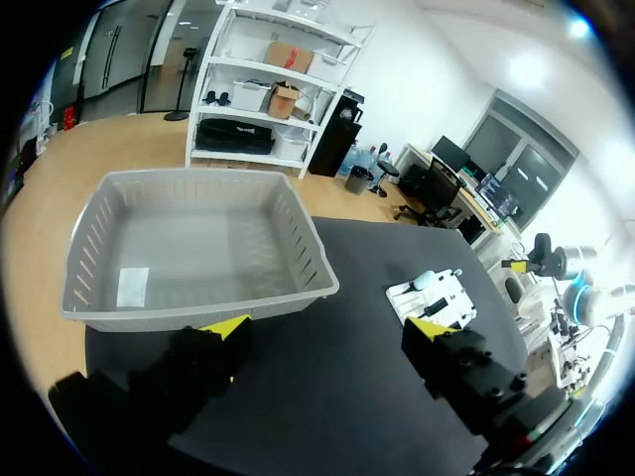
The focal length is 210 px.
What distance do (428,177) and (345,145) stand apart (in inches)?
36.78

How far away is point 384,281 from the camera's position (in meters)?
0.389

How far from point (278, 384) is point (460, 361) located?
21.1 cm

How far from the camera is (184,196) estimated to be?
28.3cm

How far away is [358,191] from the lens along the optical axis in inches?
88.47

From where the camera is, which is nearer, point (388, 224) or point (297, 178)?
point (388, 224)

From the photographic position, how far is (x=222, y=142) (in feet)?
4.907

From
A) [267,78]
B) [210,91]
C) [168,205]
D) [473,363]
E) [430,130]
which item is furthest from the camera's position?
[430,130]

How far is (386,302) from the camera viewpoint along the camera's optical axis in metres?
0.351

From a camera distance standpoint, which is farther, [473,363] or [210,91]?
[210,91]

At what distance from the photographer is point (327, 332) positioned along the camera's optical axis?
26.9 centimetres

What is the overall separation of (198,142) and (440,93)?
9.288ft

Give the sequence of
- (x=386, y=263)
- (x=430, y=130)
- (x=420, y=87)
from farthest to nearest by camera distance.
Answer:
1. (x=430, y=130)
2. (x=420, y=87)
3. (x=386, y=263)

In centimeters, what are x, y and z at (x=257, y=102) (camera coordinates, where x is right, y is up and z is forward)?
(-53.8, 108.5, 129.1)

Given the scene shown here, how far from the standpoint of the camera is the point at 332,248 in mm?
391

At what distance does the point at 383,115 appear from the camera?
2.070m

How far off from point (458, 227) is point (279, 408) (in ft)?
8.338

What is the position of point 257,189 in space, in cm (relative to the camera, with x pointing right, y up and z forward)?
(-12.4, 9.4, 35.3)

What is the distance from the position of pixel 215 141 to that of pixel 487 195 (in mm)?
2944

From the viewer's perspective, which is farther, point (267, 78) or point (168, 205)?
point (267, 78)

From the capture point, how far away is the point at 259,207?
1.249 ft

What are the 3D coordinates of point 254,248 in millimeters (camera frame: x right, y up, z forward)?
(-117, -10, 325)

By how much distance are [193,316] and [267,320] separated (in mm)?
100
